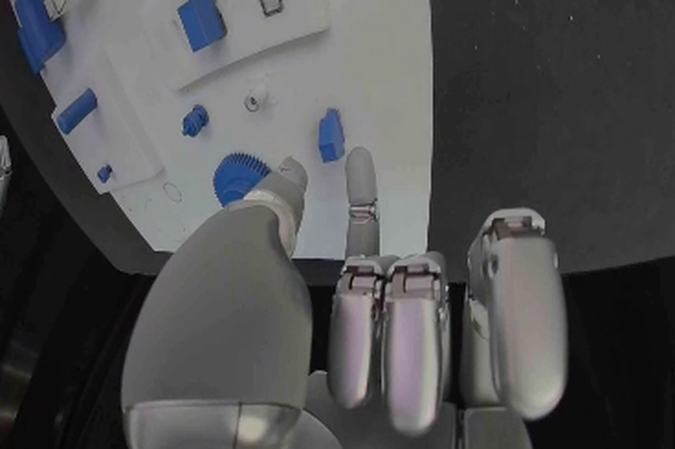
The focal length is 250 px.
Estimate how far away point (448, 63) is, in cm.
11.1
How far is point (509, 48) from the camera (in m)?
0.095
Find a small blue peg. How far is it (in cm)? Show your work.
Location: (331, 132)
Opposite edges: (331, 109), (331, 162)
Span in the image = 162 - 109 = 53 px
Actual span ~ 2.7 cm
Depth = focal length * actual span / span in the image = 250 * 2.7 / 53 = 12.7 cm
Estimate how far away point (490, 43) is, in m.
0.097
